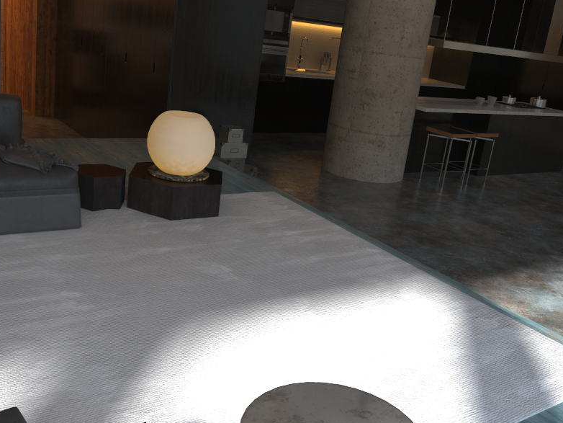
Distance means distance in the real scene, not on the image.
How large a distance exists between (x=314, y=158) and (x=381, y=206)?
2.07 m

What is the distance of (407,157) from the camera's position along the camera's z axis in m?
8.58

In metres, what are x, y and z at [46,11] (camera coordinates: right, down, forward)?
(-3.18, -2.70, 8.69)

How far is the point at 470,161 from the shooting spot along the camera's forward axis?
8.40 metres

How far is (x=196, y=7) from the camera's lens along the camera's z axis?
19.7ft

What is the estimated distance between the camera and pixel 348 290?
350 centimetres

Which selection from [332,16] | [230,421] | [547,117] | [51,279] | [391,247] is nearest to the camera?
[230,421]

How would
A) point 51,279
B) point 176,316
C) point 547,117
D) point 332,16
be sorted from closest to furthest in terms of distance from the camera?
point 176,316 → point 51,279 → point 547,117 → point 332,16

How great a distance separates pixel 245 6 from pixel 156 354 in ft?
14.7

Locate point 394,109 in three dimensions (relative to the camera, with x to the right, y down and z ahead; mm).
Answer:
(1369, -1225, 7649)

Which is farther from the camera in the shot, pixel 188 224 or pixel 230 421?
pixel 188 224

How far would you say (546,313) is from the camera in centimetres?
470

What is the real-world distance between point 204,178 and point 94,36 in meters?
4.08

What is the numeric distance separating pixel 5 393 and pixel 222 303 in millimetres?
1127

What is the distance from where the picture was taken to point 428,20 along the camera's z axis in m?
7.52

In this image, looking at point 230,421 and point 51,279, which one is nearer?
point 230,421

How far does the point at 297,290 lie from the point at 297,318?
328 millimetres

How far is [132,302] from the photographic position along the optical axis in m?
3.05

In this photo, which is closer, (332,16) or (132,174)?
(132,174)

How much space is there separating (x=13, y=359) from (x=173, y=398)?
25.7 inches

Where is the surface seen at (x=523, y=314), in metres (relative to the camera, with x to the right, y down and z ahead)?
(1.76, 0.75, 4.63)

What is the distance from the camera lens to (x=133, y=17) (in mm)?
6655

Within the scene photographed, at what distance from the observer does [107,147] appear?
5935 millimetres
